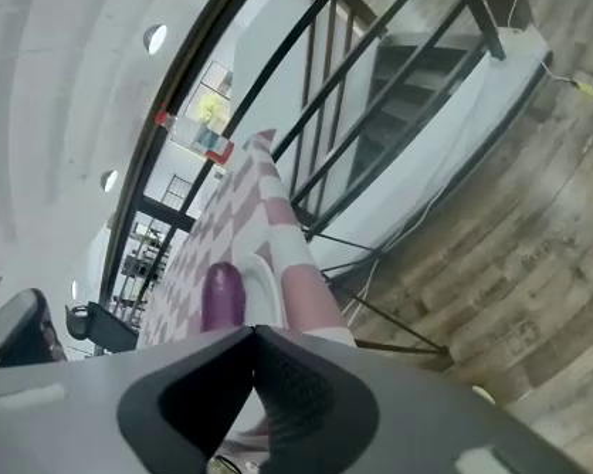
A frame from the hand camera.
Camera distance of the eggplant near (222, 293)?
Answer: 0.216 metres
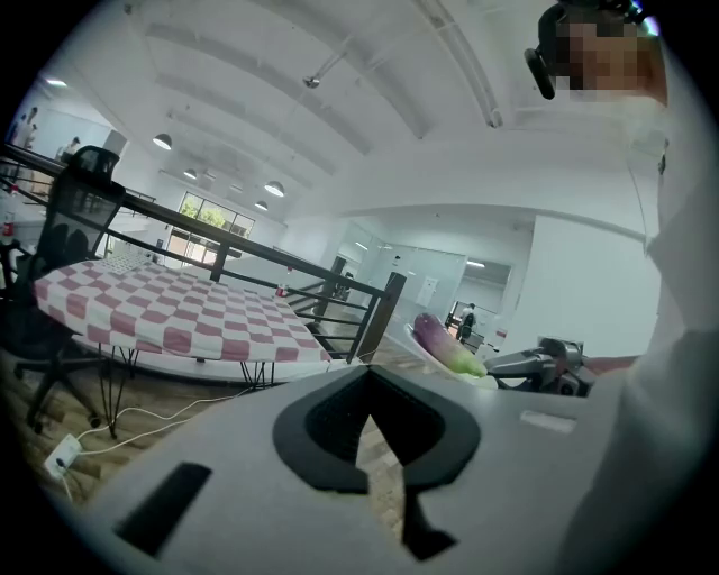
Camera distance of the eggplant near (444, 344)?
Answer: 0.207 metres
